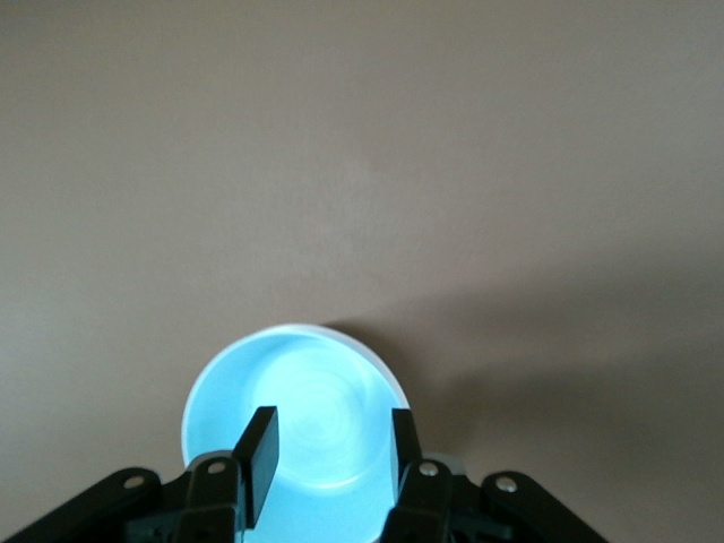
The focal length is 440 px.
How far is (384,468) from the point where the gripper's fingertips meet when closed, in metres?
0.08

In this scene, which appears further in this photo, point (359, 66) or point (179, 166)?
point (179, 166)

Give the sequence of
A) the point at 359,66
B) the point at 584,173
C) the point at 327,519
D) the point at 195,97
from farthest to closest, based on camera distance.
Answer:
1. the point at 195,97
2. the point at 359,66
3. the point at 584,173
4. the point at 327,519

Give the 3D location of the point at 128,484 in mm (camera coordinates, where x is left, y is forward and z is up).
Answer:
(58, 106, -52)

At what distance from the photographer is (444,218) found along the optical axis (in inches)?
10.31

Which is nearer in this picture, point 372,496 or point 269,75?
point 372,496

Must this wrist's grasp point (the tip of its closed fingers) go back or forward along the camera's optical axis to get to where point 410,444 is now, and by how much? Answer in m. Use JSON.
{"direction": "back", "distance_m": 0.033}

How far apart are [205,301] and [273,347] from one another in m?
0.08

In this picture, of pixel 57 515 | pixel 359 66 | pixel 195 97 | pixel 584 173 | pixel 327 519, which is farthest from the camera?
pixel 195 97

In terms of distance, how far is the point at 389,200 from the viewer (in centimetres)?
26.8

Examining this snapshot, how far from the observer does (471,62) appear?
0.26 metres

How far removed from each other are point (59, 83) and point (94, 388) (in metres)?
0.22

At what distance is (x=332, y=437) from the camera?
0.25 meters

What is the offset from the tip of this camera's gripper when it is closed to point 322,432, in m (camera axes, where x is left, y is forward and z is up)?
(0.013, 0.083, -0.030)

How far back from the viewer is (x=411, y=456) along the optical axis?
124 millimetres

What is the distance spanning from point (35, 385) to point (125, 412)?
0.08 metres

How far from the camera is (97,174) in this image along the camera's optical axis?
30.7 centimetres

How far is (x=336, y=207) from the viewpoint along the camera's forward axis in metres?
0.28

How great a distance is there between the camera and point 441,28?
0.26 metres

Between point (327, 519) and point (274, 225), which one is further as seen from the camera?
point (274, 225)

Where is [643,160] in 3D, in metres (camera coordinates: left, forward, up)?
(-0.155, 0.241, 0.063)

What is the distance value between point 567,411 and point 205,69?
312 mm

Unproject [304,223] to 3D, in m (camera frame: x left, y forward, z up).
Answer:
(0.038, 0.279, 0.032)

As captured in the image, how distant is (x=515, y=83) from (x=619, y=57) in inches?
2.24

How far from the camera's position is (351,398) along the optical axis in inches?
9.61

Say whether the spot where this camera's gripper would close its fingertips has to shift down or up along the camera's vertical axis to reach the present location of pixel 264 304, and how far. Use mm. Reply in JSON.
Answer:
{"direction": "up", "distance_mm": 39}

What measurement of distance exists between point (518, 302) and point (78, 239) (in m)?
0.30
